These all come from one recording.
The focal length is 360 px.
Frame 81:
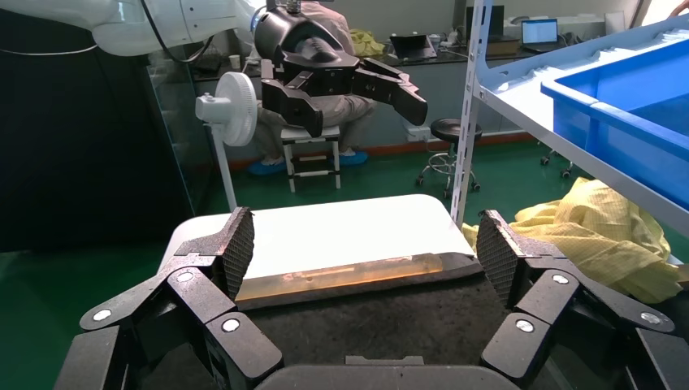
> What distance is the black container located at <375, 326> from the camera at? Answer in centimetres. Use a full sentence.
The depth at the black container located at <375, 326> is 50.2 centimetres.
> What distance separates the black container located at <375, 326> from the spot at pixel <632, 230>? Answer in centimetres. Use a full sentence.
The estimated distance from the spot at pixel <632, 230> to the black container located at <375, 326> is 50.4 centimetres.
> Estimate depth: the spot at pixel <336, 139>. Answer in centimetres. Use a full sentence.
Judging by eye, the spot at pixel <336, 139> is 229.4 centimetres from the camera.
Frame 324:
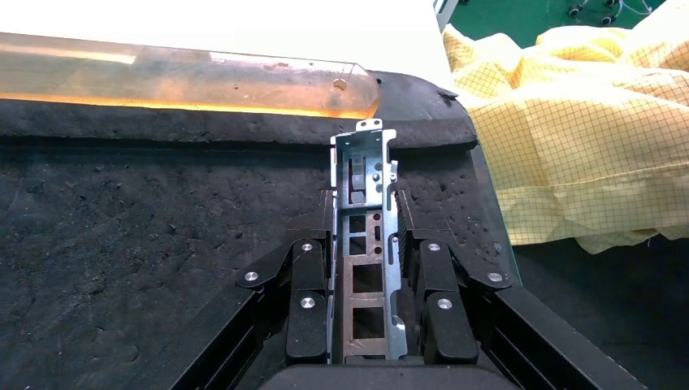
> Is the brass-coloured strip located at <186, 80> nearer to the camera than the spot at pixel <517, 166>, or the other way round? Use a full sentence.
Of the spot at pixel <517, 166> and the brass-coloured strip located at <186, 80>, nearest the camera position is the brass-coloured strip located at <186, 80>.
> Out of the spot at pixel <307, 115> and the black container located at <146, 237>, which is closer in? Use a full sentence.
The spot at pixel <307, 115> and the black container located at <146, 237> differ in depth, and the closer of them is the black container located at <146, 237>.
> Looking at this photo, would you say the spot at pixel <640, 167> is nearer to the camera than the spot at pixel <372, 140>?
no
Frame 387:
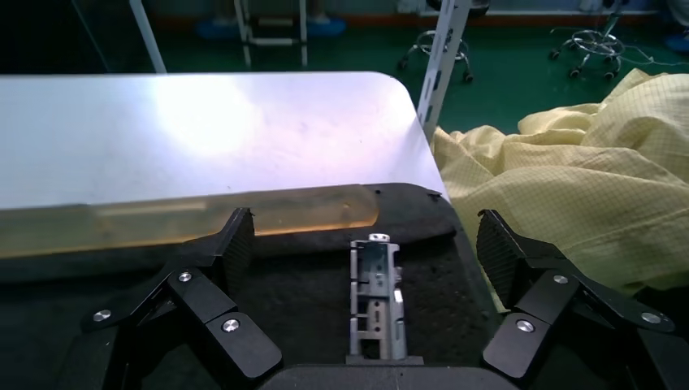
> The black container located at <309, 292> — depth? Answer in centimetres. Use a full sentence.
From where the picture was taken, the black container located at <309, 292> is about 26.3 centimetres away.
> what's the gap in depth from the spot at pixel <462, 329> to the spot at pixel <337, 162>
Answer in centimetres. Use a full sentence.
The spot at pixel <337, 162> is farther from the camera than the spot at pixel <462, 329> by 13.0 centimetres.
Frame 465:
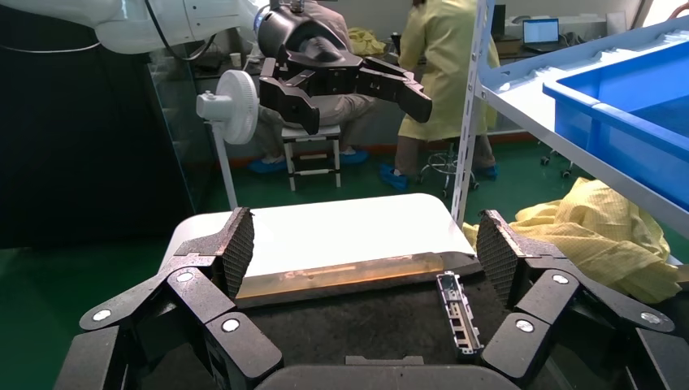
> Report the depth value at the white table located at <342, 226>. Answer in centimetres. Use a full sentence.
The z-distance from the camera to the white table located at <342, 226> is 73.9 centimetres.
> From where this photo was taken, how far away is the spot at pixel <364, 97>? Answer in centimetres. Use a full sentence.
Relative to the camera, the spot at pixel <364, 97> sits at a depth of 240.2 centimetres.
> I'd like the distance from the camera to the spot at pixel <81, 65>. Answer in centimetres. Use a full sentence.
From the lens, the spot at pixel <81, 65> is about 142.6 centimetres away.
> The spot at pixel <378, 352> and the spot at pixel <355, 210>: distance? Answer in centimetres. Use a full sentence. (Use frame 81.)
The actual distance between the spot at pixel <378, 352> and the spot at pixel <355, 210> is close to 37.0 centimetres.
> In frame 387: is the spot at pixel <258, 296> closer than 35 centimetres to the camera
yes
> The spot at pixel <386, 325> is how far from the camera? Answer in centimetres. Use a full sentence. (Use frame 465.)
Measured from the camera, the spot at pixel <386, 325> is 50.4 centimetres away.
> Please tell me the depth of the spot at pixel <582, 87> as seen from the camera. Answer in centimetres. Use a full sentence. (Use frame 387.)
The depth at the spot at pixel <582, 87> is 200.7 centimetres.
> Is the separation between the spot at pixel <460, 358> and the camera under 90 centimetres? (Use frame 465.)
yes
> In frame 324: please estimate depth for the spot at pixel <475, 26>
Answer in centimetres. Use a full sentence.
The depth of the spot at pixel <475, 26> is 168.0 centimetres.
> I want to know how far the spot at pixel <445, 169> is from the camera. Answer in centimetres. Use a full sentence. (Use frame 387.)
The estimated depth of the spot at pixel <445, 169> from the camera is 43.0 centimetres.
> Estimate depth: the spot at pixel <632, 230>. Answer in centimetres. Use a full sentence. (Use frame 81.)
Judging by eye, the spot at pixel <632, 230> is 62.9 centimetres from the camera.
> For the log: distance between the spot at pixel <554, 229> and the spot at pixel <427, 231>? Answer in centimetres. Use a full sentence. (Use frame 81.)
A string stretched from the spot at pixel <554, 229> to the spot at pixel <427, 231> would measure 23.4 centimetres.
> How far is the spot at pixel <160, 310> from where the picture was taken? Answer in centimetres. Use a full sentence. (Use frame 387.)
Measured from the camera, the spot at pixel <160, 310> is 9.5 centimetres away.
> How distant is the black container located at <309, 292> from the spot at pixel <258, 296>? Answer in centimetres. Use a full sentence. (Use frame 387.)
In the real scene, the spot at pixel <258, 296> and the black container located at <309, 292> are separated by 3.7 centimetres, point to point.
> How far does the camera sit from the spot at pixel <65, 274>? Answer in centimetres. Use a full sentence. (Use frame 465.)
The spot at pixel <65, 274> has a depth from the camera of 181.9 centimetres.
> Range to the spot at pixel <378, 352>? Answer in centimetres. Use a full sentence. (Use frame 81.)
Relative to the camera, the spot at pixel <378, 352> sits at a depth of 46.8 centimetres.
